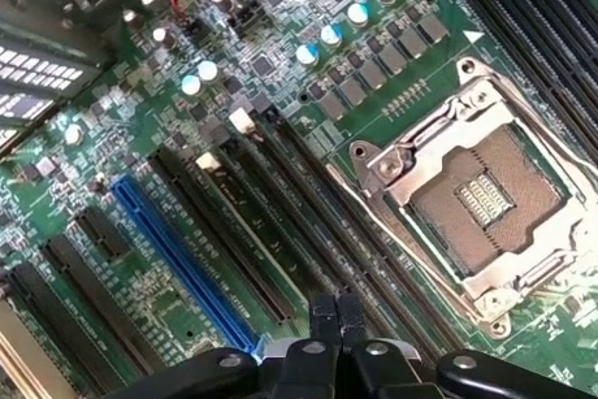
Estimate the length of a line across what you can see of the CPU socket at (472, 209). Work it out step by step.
True size ≈ 7.6 cm
Opposite edges: (416, 261), (556, 135)
Size in the image = sqrt((556 - 416)^2 + (261 - 135)^2) = 188 px
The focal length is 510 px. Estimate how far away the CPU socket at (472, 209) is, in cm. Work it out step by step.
Depth = focal length * true size / size in the image = 510 * 7.6 / 188 = 20.6 cm
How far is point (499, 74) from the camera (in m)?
0.206
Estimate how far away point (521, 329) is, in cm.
21.1
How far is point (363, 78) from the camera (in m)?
0.209
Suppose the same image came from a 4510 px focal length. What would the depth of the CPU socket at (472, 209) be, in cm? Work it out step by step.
Depth = focal length * true size / size in the image = 4510 * 7.6 / 188 = 182.3 cm
